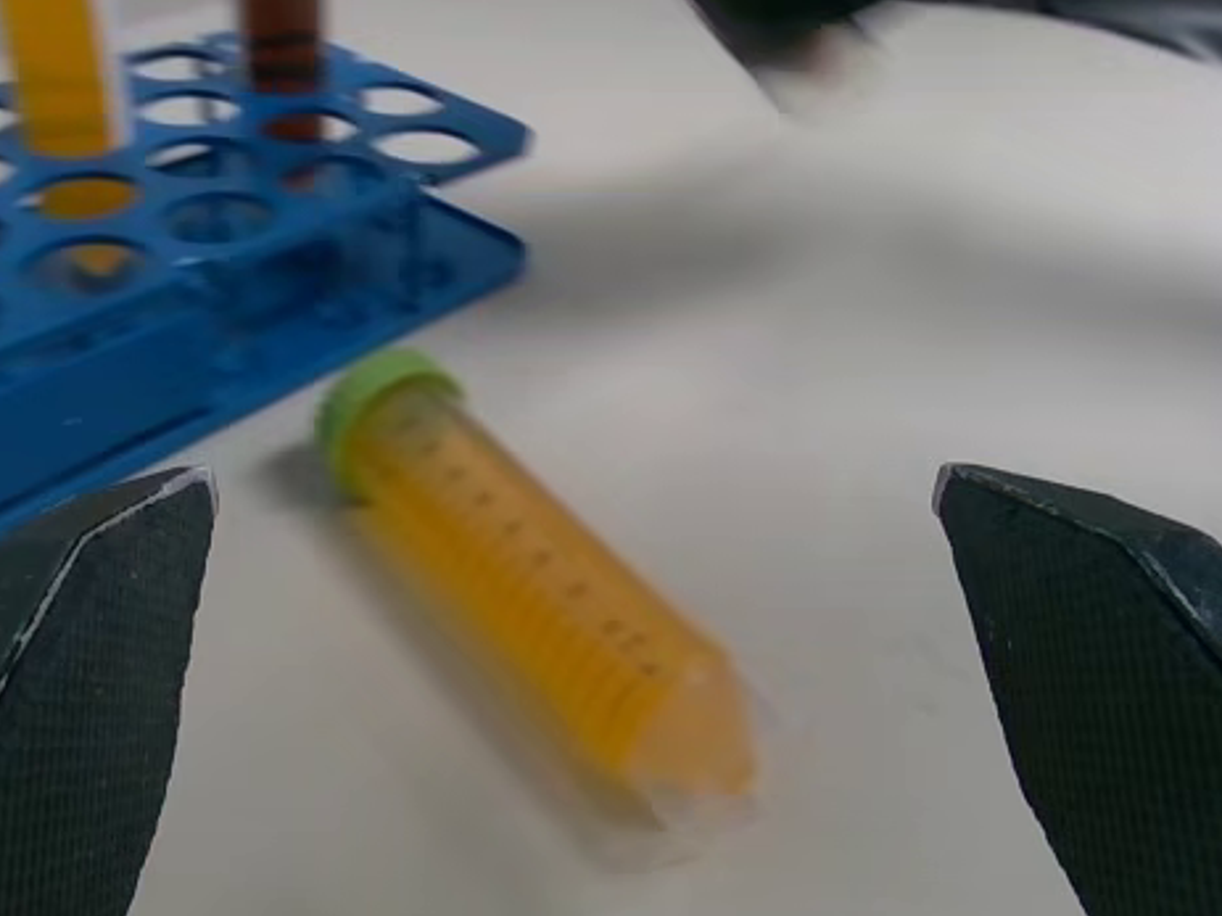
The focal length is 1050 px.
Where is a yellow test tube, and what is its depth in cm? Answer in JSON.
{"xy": [616, 679], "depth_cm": 17.0}
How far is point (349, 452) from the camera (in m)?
0.224
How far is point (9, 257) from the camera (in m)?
0.232
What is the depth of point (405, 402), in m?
0.225
